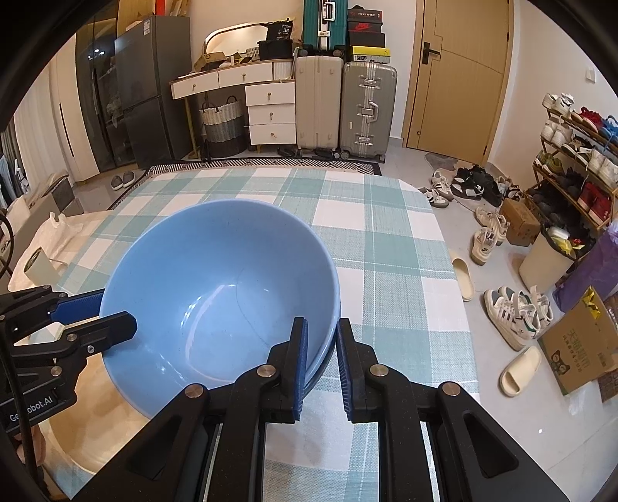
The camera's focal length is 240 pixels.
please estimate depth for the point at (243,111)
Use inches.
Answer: 66.9 in
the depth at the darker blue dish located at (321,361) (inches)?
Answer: 4.5 in
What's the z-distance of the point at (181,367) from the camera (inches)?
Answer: 6.9 in
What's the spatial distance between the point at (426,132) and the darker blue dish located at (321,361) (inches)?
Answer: 111.9 in
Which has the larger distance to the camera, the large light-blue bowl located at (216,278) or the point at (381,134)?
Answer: the point at (381,134)
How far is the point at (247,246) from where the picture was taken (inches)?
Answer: 8.2 in
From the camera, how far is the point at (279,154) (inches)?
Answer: 72.2 in
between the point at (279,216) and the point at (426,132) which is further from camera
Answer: the point at (426,132)
